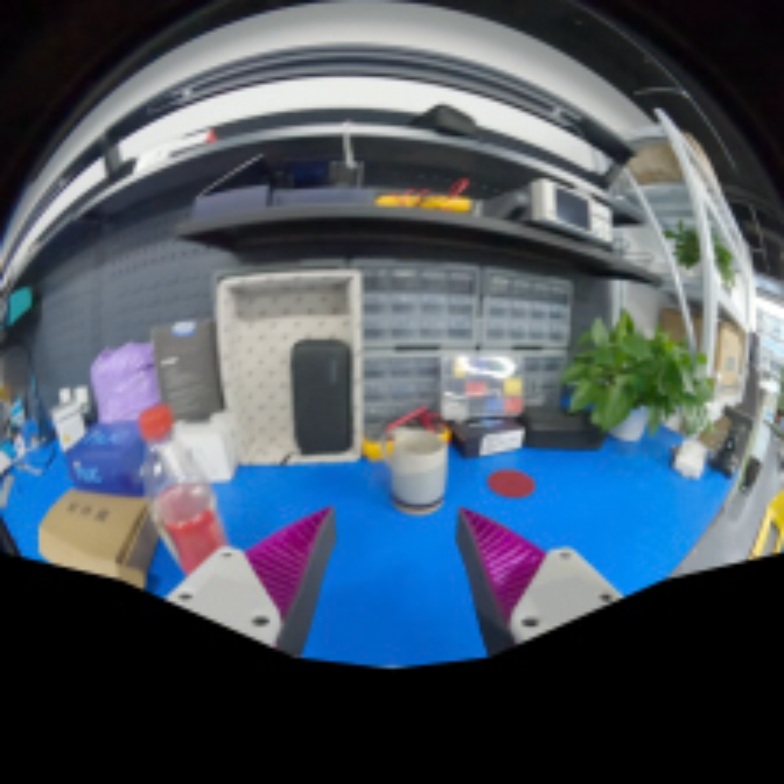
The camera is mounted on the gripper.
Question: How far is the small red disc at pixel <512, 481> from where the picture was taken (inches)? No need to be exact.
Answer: 20 in

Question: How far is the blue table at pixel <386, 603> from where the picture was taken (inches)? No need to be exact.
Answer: 11 in

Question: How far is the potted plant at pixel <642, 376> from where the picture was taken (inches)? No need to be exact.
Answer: 20 in

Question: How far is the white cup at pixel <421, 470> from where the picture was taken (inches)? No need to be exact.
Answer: 16 in

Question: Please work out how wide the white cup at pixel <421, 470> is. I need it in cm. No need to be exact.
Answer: 8 cm

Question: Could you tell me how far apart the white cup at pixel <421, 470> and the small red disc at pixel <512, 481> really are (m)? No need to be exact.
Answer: 0.21 m

